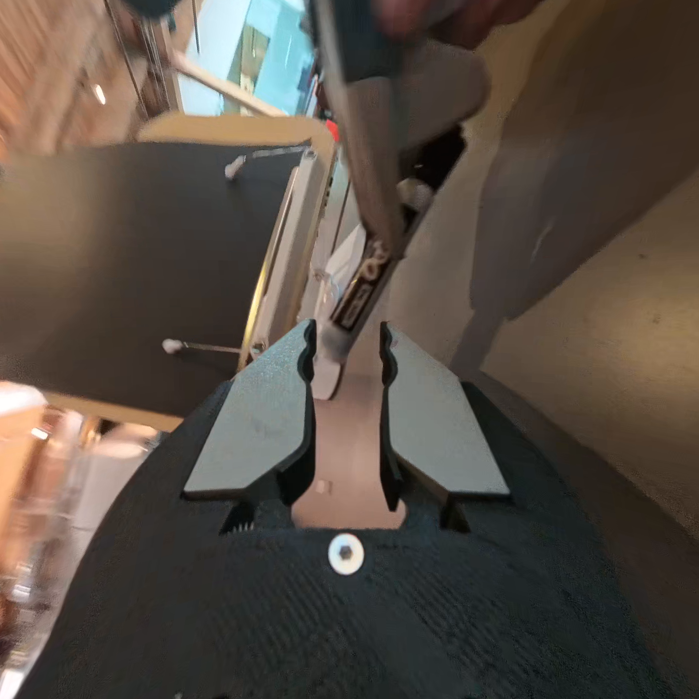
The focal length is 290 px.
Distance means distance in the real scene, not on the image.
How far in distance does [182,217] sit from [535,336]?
0.329 meters

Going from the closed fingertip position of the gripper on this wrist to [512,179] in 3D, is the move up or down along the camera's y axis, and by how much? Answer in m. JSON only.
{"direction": "up", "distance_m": 0.075}

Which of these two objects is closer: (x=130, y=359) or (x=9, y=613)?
(x=130, y=359)

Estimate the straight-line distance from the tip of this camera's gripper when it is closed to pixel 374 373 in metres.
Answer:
0.100

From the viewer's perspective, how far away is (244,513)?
6.4cm

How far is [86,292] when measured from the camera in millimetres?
291

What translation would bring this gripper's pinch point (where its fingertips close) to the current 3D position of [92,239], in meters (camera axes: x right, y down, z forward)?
(-0.272, -0.102, 0.158)

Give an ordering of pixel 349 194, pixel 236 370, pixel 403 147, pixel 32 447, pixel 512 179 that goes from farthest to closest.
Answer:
pixel 32 447
pixel 349 194
pixel 236 370
pixel 512 179
pixel 403 147

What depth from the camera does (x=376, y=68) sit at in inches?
3.97

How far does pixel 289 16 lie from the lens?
4.991 metres

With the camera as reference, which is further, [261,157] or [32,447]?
[32,447]

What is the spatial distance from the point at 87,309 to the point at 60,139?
535.6 centimetres

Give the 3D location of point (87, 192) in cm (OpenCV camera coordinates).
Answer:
(-29.7, -17.9, 33.3)

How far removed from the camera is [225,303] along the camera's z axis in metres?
0.262

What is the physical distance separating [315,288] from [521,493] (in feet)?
1.641

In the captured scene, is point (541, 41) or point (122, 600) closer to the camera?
point (122, 600)

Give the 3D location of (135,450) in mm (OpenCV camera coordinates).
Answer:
(-3435, 1631, 4718)

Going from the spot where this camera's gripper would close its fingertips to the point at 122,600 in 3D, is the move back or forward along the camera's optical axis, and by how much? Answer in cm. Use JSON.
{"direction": "back", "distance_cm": 10.6}

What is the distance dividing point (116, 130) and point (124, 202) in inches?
230.37

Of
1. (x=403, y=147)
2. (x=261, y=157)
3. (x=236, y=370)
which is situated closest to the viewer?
(x=403, y=147)

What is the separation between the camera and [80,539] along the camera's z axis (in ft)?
15.501

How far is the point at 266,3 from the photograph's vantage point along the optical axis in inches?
194.30

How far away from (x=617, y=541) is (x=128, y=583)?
0.384 ft

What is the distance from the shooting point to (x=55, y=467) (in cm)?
418.2

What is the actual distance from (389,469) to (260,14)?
7.606 meters

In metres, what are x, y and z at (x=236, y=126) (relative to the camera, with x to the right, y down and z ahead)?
(-0.124, -0.246, 0.323)

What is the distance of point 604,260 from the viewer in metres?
0.103
